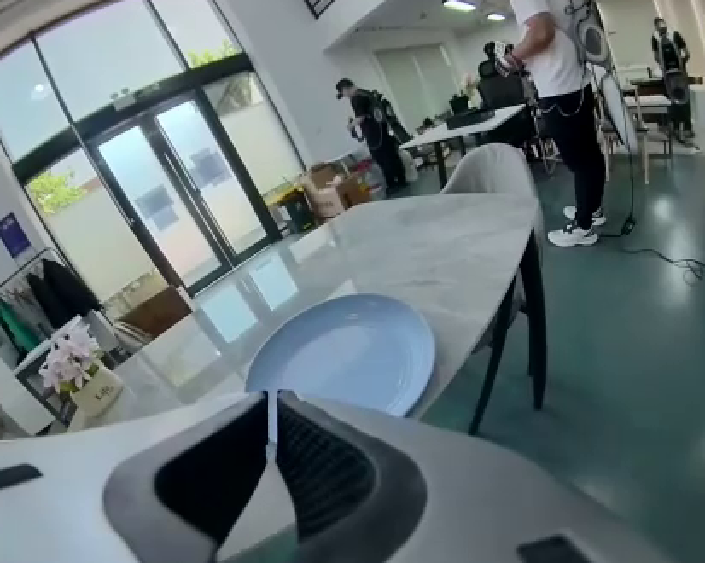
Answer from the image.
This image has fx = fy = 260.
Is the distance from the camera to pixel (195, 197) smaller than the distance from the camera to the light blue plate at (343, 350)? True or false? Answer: False.
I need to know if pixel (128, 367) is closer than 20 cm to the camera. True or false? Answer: False.
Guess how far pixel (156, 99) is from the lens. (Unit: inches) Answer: 82.7 in.
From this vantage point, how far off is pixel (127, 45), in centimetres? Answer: 164.6 cm.
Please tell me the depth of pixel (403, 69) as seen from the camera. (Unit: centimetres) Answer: 457.7 cm.
